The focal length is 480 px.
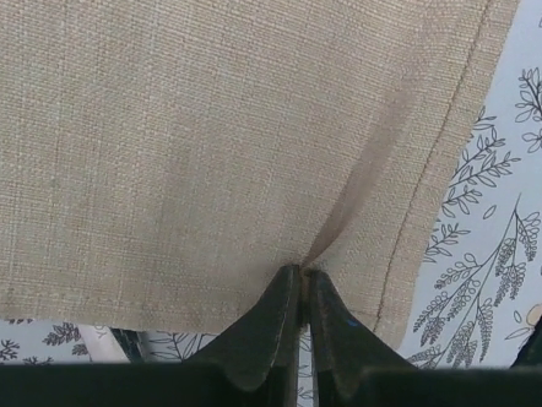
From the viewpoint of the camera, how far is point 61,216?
13.3 cm

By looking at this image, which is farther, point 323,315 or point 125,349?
point 125,349

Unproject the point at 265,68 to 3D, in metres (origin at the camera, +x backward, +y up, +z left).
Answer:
(-0.128, 0.035, 0.001)

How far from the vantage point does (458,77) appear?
5.33 inches

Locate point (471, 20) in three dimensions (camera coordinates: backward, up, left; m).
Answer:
(-0.130, 0.051, -0.055)

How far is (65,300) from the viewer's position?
0.14m

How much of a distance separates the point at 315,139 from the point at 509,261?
0.281 feet

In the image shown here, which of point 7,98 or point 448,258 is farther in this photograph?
point 448,258

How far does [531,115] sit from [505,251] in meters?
0.05

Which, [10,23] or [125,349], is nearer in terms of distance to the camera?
[10,23]

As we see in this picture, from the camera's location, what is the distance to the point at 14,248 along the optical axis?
134 millimetres

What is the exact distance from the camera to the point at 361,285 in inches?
6.14

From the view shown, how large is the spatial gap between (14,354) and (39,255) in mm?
35

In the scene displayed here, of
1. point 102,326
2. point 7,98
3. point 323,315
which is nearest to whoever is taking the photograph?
point 323,315

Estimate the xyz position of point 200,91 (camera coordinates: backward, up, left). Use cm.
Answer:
(-12.7, 2.9, 1.8)

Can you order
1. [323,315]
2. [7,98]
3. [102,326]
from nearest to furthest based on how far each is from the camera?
[323,315] < [7,98] < [102,326]

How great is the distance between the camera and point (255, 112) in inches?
5.18

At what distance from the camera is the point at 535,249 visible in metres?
0.16

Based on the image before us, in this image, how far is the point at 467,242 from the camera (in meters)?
0.16

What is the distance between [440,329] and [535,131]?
76mm

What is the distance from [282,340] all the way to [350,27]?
83mm

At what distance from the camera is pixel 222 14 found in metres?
0.12
